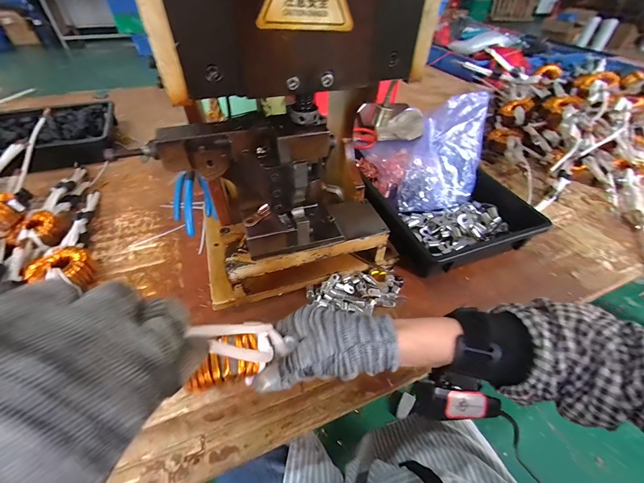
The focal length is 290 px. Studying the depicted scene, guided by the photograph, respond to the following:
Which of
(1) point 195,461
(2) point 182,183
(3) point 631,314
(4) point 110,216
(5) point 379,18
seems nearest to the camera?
(5) point 379,18

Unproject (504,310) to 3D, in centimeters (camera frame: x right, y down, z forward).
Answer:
(17.4, 6.5, 27.9)

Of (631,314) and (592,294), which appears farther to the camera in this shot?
(631,314)

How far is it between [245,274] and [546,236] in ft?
1.84

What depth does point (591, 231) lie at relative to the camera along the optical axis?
56.3cm

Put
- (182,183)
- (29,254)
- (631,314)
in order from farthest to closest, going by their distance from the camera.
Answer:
1. (631,314)
2. (29,254)
3. (182,183)

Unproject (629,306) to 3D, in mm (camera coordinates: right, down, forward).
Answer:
(1387, 292, 1321)

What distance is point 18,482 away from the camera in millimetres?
75

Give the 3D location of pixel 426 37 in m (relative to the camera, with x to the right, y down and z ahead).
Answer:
(0.097, -0.189, 0.271)

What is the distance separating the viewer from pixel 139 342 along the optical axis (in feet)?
0.35

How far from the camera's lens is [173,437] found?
1.057ft

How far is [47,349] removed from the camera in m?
0.08

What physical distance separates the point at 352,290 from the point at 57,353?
0.40 metres

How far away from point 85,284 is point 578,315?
0.60 m

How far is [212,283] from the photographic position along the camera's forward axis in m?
0.45

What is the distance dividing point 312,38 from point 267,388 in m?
0.29

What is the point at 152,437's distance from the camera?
324 millimetres

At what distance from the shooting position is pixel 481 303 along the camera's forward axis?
0.45 metres

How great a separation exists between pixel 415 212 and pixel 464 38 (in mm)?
1326

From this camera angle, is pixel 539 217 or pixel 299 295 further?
pixel 539 217

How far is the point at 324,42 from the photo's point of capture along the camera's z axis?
0.828ft

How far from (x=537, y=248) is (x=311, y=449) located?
0.51 meters

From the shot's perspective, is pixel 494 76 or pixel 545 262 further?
pixel 494 76
